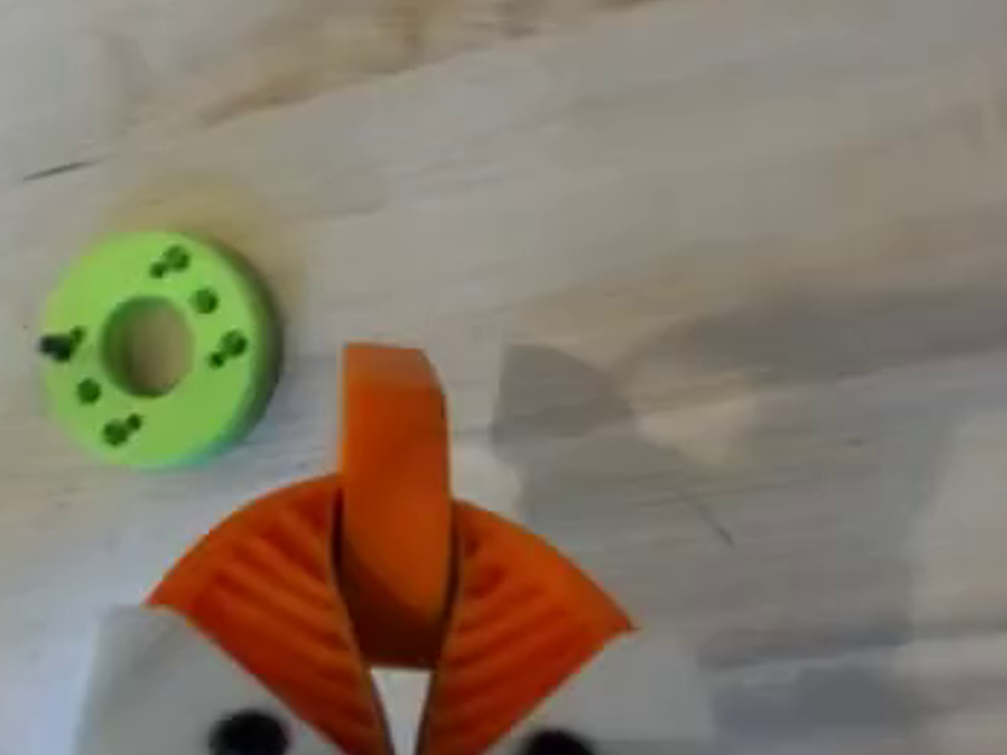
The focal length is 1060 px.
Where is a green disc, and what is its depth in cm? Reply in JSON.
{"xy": [149, 274], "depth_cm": 38.9}
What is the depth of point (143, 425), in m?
0.391
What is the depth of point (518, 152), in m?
0.376
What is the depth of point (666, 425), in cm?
36.5
